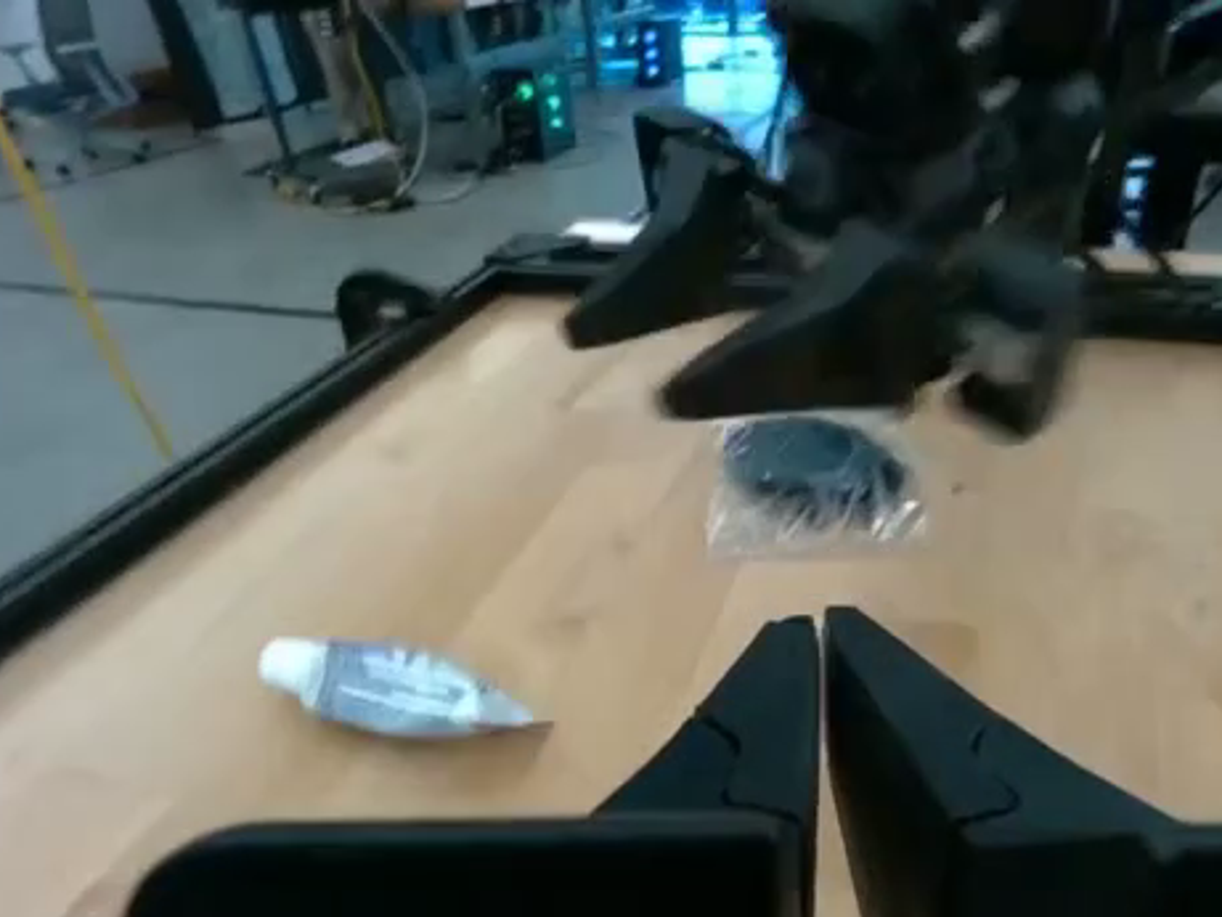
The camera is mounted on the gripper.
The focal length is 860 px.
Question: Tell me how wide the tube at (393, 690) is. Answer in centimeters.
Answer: Edge to edge, the tube at (393, 690) spans 3.0 centimeters.

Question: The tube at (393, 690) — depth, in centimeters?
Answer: The tube at (393, 690) sits 27.4 centimeters from the camera.

